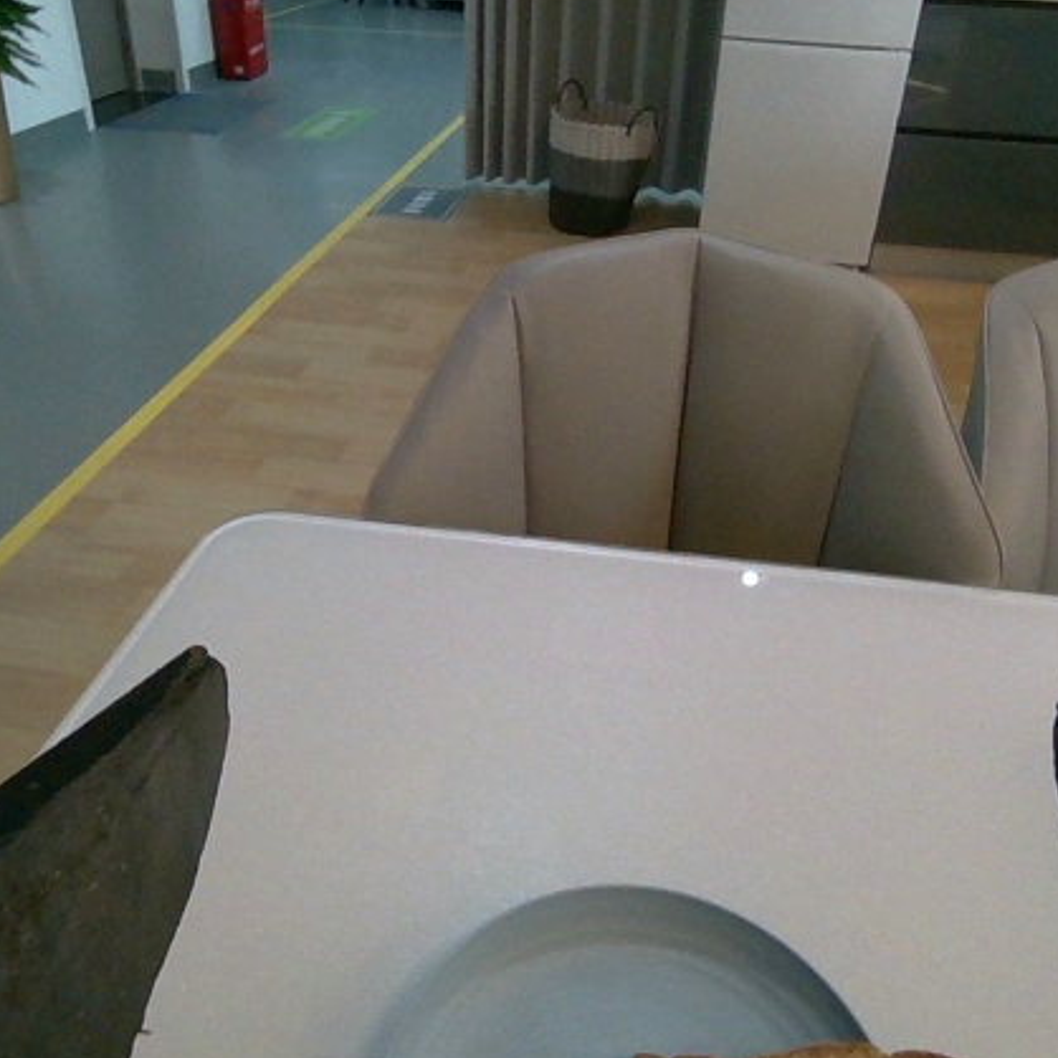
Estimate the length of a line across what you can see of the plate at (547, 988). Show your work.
Physical span ≈ 17.2 cm
Edge pixels: (426, 979), (821, 979)
Span in the image = 821 - 426 = 395 px
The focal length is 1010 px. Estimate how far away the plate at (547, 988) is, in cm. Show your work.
Distance from the camera = focal length × physical span / span in the image = 1010 × 17.2 / 395 = 44.0 cm
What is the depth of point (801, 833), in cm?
52.1
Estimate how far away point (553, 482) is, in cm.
84.6
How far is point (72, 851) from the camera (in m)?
0.072
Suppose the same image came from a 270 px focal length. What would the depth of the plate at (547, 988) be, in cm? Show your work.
Distance from the camera = focal length × physical span / span in the image = 270 × 17.2 / 395 = 11.8 cm
